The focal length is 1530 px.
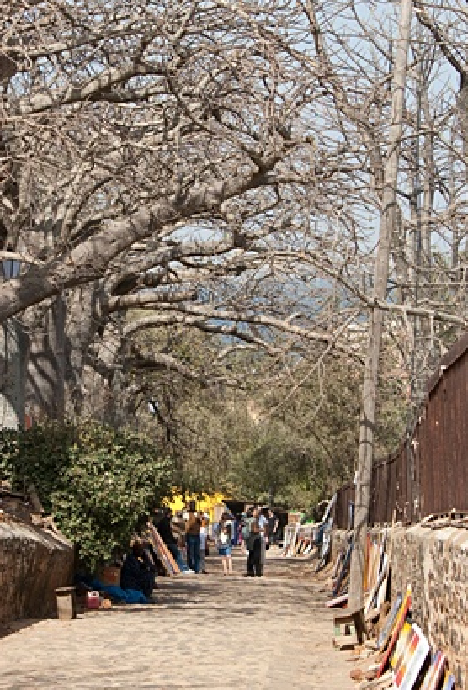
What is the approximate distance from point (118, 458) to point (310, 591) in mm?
10041

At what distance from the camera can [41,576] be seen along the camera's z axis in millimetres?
19592

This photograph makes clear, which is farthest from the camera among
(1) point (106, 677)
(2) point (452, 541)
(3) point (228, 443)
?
(3) point (228, 443)

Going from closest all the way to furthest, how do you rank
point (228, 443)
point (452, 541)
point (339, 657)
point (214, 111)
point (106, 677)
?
point (452, 541)
point (106, 677)
point (339, 657)
point (214, 111)
point (228, 443)

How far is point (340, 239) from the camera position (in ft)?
62.6

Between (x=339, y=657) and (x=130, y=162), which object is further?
(x=130, y=162)

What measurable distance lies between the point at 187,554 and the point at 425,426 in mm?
24286

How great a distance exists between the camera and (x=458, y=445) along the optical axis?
449 inches

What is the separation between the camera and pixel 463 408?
10.9 meters

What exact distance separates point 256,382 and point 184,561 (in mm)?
15637

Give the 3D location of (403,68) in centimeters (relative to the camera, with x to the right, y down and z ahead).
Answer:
(210, -343, 1886)

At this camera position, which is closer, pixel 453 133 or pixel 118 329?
pixel 453 133

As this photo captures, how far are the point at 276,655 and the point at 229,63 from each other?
22.0ft

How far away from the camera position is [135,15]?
720 inches

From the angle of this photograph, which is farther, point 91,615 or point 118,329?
point 118,329

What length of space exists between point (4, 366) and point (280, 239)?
22.0ft

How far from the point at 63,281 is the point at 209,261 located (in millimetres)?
5541

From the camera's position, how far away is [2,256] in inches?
889

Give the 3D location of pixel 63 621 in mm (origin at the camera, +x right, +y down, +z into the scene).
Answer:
(-2164, 3504, 19396)

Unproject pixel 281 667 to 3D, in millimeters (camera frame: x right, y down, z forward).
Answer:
(471, 3172, 15142)

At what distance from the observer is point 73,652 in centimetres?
1546

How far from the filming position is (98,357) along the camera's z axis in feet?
106

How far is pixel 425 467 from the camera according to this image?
1480 cm
